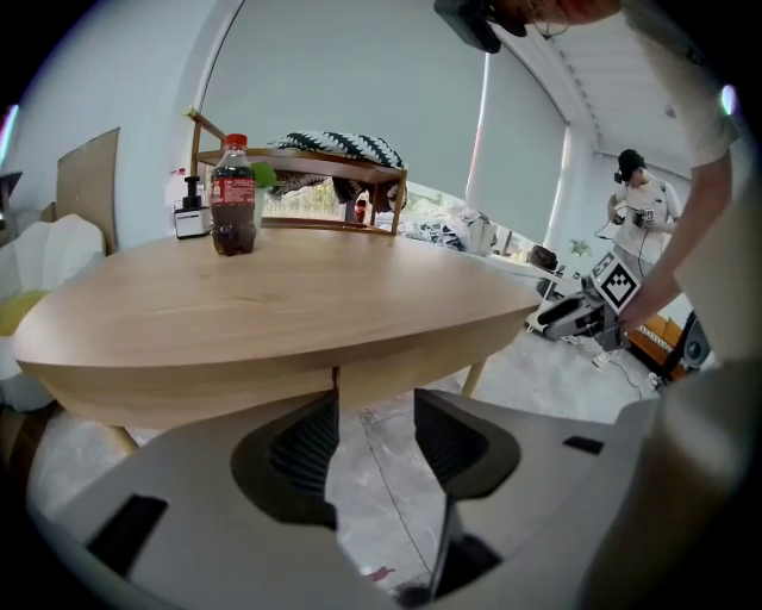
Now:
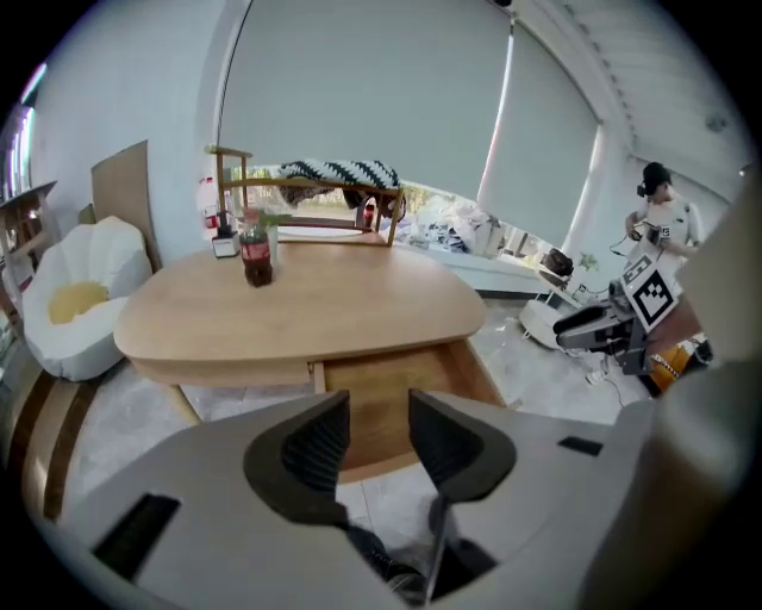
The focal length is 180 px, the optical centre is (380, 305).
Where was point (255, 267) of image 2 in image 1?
[229, 219]
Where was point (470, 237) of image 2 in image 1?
[465, 234]
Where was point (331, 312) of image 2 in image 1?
[366, 280]
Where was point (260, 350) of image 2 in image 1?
[224, 346]
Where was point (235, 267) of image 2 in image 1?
[202, 248]
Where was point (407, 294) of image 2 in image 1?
[449, 268]
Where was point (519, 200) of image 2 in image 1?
[503, 199]
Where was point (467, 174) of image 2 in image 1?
[454, 173]
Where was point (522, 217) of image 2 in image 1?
[507, 214]
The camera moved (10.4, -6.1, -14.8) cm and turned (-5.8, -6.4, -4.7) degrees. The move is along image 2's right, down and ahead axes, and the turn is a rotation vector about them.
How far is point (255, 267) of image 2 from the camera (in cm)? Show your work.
Match in image 1: (229, 219)
Lens distortion: too large to triangulate
Depth ≈ 33.2 cm
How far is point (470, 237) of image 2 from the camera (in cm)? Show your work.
Match in image 1: (465, 234)
Lens distortion: too large to triangulate
Depth ≈ 110.3 cm
